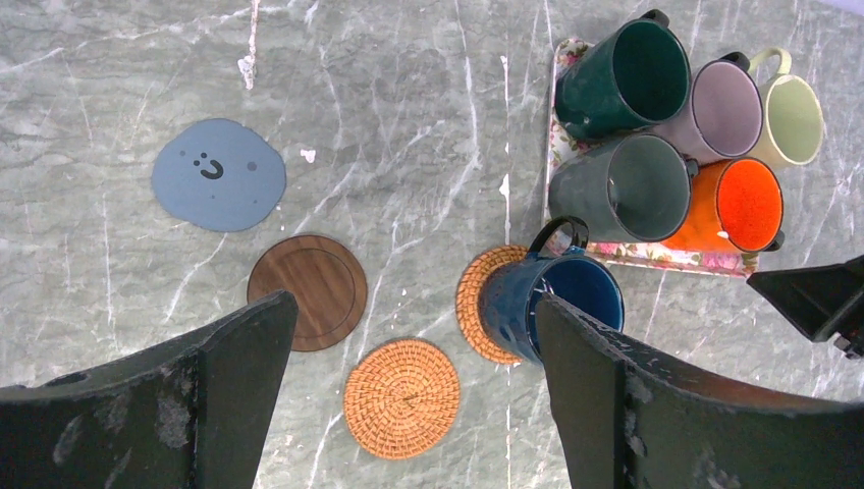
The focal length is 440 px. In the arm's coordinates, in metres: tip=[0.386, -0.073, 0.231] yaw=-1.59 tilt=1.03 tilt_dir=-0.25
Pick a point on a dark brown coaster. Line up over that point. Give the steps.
Dark brown coaster: at (307, 267)
Going straight down, the gripper lands at: (326, 293)
Offset right in the image ~ -0.016 m
Offset up in the image ~ 0.021 m
Image right, in the arm's axes = (cos(yaw), sin(yaw)) = (cos(-1.59), sin(-1.59)) = (-0.019, -1.000)
Image up, in the arm's axes = (-sin(yaw), cos(yaw)) = (1.000, -0.019)
Move = offset right * image right + offset up * image up = -0.016 * (-0.019, -1.000) + 0.021 * (1.000, -0.019) = (0.021, 0.016) m
Target = tip + move = (0.386, -0.073) + (0.021, 0.016) = (0.407, -0.057) m
Distance to move = sqrt(0.021**2 + 0.016**2) = 0.026 m
Lined up before the move (within 0.02 m)? 0.026 >= 0.02, so no
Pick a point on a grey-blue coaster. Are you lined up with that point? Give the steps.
Grey-blue coaster: at (217, 180)
Going straight down, the gripper lands at: (326, 293)
Offset right in the image ~ -0.084 m
Offset up in the image ~ 0.082 m
Image right, in the arm's axes = (cos(yaw), sin(yaw)) = (cos(-1.59), sin(-1.59)) = (-0.019, -1.000)
Image up, in the arm's axes = (-sin(yaw), cos(yaw)) = (1.000, -0.019)
Move = offset right * image right + offset up * image up = -0.084 * (-0.019, -1.000) + 0.082 * (1.000, -0.019) = (0.084, 0.082) m
Target = tip + move = (0.386, -0.073) + (0.084, 0.082) = (0.470, 0.009) m
Distance to move = sqrt(0.084**2 + 0.082**2) = 0.117 m
Lined up (within 0.02 m)? 0.117 >= 0.02, so no
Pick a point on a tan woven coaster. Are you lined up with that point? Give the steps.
Tan woven coaster: at (403, 382)
Going straight down, the gripper lands at: (326, 293)
Offset right in the image ~ 0.065 m
Offset up in the image ~ -0.072 m
Image right, in the arm's axes = (cos(yaw), sin(yaw)) = (cos(-1.59), sin(-1.59)) = (-0.019, -1.000)
Image up, in the arm's axes = (-sin(yaw), cos(yaw)) = (1.000, -0.019)
Move = offset right * image right + offset up * image up = 0.065 * (-0.019, -1.000) + (-0.072) * (1.000, -0.019) = (-0.073, -0.064) m
Target = tip + move = (0.386, -0.073) + (-0.073, -0.064) = (0.313, -0.137) m
Distance to move = sqrt((-0.073)**2 + (-0.064)**2) = 0.097 m
Lined up (within 0.02 m)? 0.097 >= 0.02, so no
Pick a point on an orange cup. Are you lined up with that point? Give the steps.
Orange cup: at (733, 221)
Going straight down, the gripper lands at: (326, 293)
Offset right in the image ~ 0.362 m
Offset up in the image ~ 0.072 m
Image right, in the arm's axes = (cos(yaw), sin(yaw)) = (cos(-1.59), sin(-1.59)) = (-0.019, -1.000)
Image up, in the arm's axes = (-sin(yaw), cos(yaw)) = (1.000, -0.019)
Move = offset right * image right + offset up * image up = 0.362 * (-0.019, -1.000) + 0.072 * (1.000, -0.019) = (0.065, -0.363) m
Target = tip + move = (0.386, -0.073) + (0.065, -0.363) = (0.451, -0.436) m
Distance to move = sqrt(0.065**2 + (-0.363)**2) = 0.369 m
Lined up (within 0.02 m)? 0.369 >= 0.02, so no
